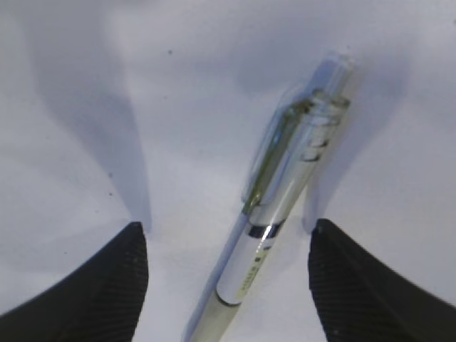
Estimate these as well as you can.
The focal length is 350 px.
- In your own frame, how far and which ways do you need to move to touch the pen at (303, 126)?
[1] 22 millimeters to the right; 40 millimeters up; 5 millimeters back
[2] 22 millimeters to the left; 40 millimeters down; 5 millimeters back
[3] 22 millimeters to the left; 40 millimeters up; 5 millimeters back
[4] 22 millimeters to the right; 40 millimeters down; 5 millimeters back
- [1] 22 millimeters to the right; 40 millimeters up; 5 millimeters back
